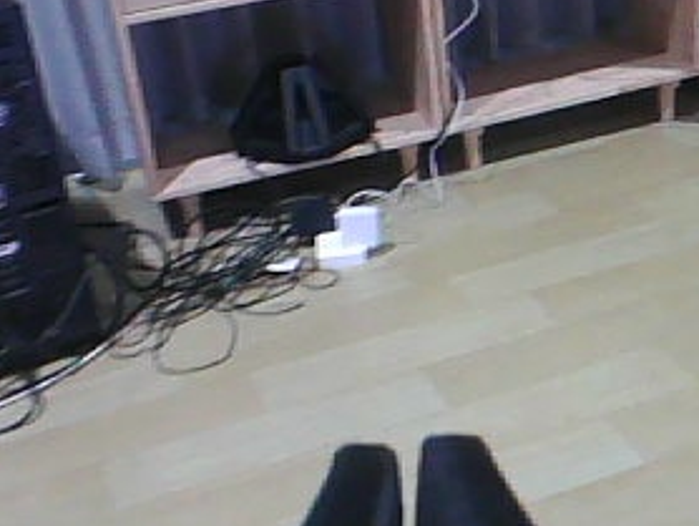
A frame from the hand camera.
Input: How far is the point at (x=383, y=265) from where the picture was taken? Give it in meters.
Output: Around 2.22m.
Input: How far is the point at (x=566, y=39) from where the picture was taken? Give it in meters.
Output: Around 2.86m.
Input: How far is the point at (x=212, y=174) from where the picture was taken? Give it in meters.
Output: Around 2.39m.
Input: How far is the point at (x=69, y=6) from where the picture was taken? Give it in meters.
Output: Around 2.56m.
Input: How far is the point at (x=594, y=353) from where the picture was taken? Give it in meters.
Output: Around 1.86m.
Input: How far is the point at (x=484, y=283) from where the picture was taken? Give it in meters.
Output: Around 2.11m.
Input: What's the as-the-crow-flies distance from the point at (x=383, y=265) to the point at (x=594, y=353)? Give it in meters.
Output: Around 0.49m.
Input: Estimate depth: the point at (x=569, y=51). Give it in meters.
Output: Around 2.76m.
